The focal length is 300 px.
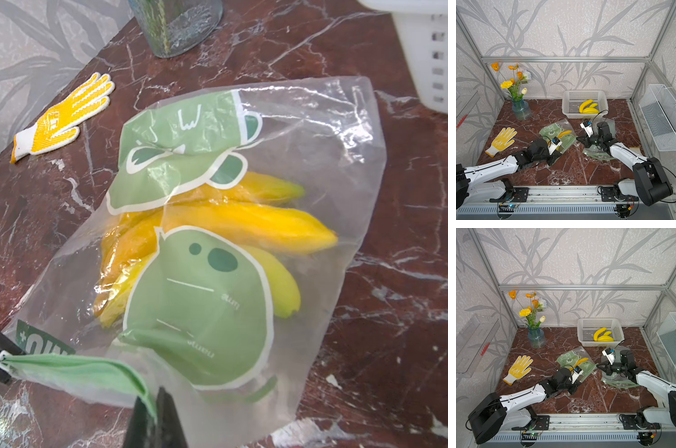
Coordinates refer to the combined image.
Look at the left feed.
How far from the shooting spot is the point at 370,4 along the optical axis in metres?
0.20

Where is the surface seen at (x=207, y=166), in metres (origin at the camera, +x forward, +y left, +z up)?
(0.215, 0.014, 0.037)

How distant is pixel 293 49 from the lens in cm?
37.5

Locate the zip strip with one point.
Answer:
(85, 365)

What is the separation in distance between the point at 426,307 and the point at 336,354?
5.6 cm

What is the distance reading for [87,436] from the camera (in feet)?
0.71

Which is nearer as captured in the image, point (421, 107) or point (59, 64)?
point (421, 107)

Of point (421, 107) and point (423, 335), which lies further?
point (421, 107)

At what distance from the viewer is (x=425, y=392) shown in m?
0.19

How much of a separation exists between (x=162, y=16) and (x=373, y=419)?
0.48 m

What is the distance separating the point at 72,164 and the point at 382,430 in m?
0.43

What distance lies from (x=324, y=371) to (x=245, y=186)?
118 millimetres

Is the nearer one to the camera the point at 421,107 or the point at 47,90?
the point at 421,107

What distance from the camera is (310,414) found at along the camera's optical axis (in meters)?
0.19

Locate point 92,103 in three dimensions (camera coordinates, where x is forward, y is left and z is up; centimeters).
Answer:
(48.6, 22.5, 19.3)

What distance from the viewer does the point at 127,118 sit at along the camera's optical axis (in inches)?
17.07

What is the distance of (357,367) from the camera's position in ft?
0.66

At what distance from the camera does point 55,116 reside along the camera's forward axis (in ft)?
1.67
